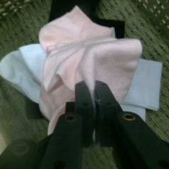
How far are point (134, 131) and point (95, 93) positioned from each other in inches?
1.50

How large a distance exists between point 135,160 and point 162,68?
0.648 feet

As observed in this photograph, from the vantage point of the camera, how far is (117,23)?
0.231 m

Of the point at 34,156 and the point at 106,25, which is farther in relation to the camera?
the point at 106,25

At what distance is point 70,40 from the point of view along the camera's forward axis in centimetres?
20.3

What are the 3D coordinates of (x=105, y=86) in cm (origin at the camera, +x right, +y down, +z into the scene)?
(1.4, 0.1, 10.7)

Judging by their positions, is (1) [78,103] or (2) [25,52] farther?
(2) [25,52]

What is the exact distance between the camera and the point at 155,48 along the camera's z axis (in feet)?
0.772

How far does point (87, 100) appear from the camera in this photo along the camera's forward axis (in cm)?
8.5

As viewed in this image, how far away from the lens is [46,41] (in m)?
0.201

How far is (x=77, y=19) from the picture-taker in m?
0.208

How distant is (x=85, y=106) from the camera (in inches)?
3.22

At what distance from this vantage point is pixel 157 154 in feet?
0.166

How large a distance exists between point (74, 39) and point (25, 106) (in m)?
0.121

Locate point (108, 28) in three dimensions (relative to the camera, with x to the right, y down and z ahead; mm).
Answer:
(32, -76, 210)

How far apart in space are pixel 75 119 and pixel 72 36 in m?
0.157

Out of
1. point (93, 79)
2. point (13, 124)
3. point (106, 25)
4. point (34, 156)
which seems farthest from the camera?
point (106, 25)
